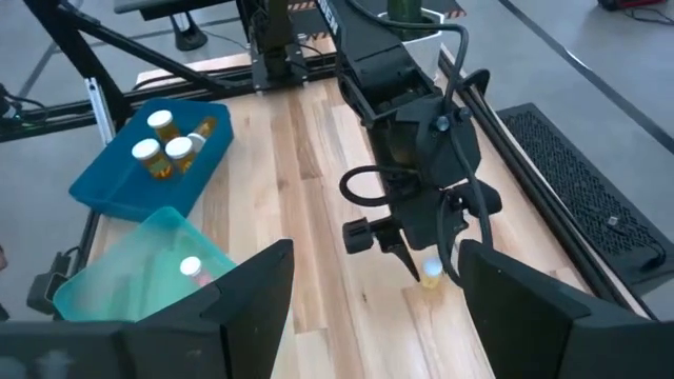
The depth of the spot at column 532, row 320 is 7 centimetres.
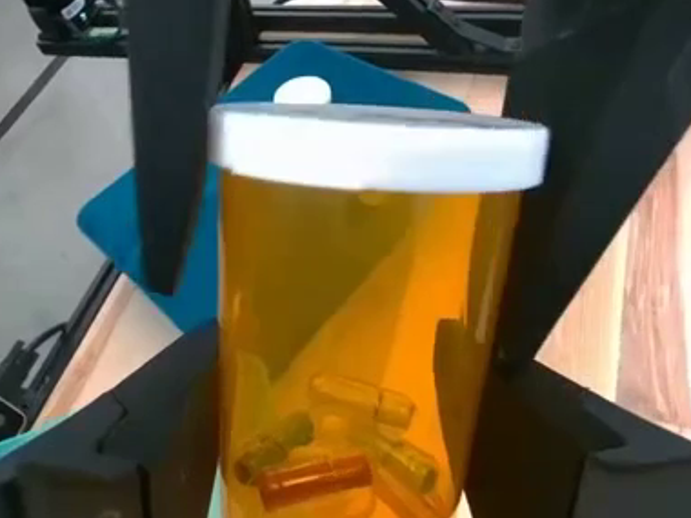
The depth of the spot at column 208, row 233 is 49 centimetres.
